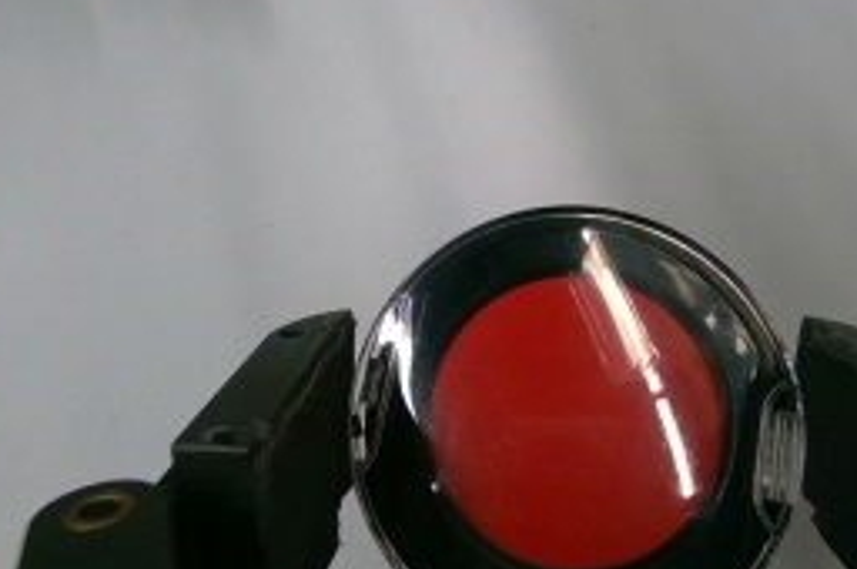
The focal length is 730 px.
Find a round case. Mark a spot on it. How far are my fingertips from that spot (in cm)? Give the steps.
Where the fingertips would meet: pixel (557, 363), depth: about 11.2 cm
Round case: pixel (580, 430), depth: about 8.3 cm
Ahead = object depth - fingertip depth = 8.3 - 11.2 = -2.9 cm
Right of the fingertips: about 0.0 cm
Down from the fingertips: about 0.5 cm
Distance = sqrt(ahead^2 + right^2 + down^2) = sqrt((-2.9)^2 + 0.0^2 + 0.5^2) = 2.9 cm
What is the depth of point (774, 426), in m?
0.082
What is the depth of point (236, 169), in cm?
17.9
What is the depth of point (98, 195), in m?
0.178
